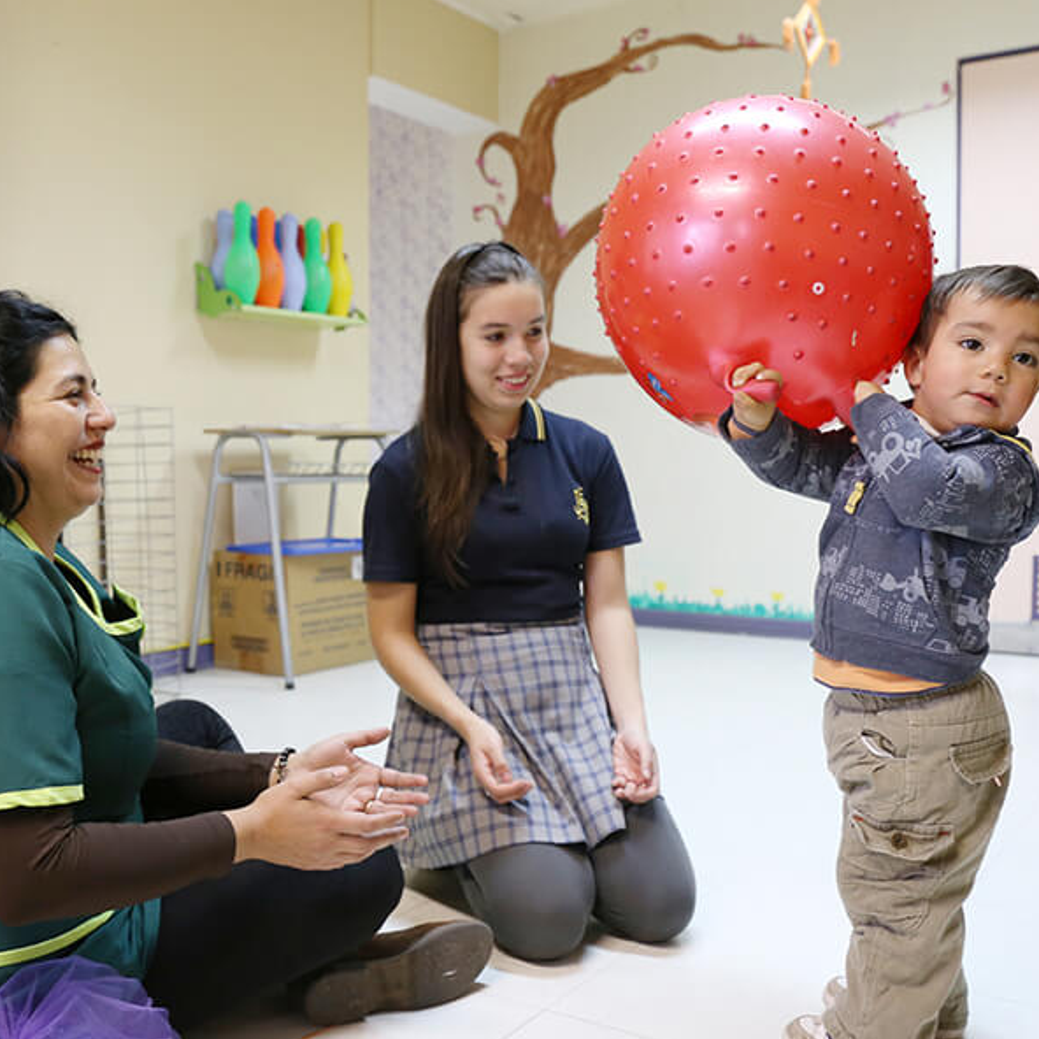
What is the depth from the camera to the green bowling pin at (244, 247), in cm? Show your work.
Edges: (246, 203), (240, 303)
Physical size across the line of sight ≈ 35.5 cm
Size in pixels = sqrt((246 - 240)^2 + (303 - 203)^2) = 100 px
Focal length ≈ 1180 px
Depth = focal length * physical size / size in pixels = 1180 * 35.5 / 100 = 418.9 cm
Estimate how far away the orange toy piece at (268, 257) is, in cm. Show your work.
Edges: (270, 207), (268, 307)
Physical size across the line of sight ≈ 36.3 cm
Size in pixels = sqrt((270 - 268)^2 + (307 - 207)^2) = 100 px
Depth = focal length * physical size / size in pixels = 1180 * 36.3 / 100 = 428.3 cm
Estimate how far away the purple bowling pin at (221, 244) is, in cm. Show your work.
Edges: (227, 209), (217, 288)
Physical size across the line of sight ≈ 28.2 cm
Size in pixels = sqrt((227 - 217)^2 + (288 - 209)^2) = 80 px
Depth = focal length * physical size / size in pixels = 1180 * 28.2 / 80 = 415.9 cm
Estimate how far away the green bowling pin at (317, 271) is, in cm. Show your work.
Edges: (316, 218), (316, 313)
Physical size across the line of sight ≈ 36.3 cm
Size in pixels = 313 - 218 = 95 px
Depth = focal length * physical size / size in pixels = 1180 * 36.3 / 95 = 450.9 cm
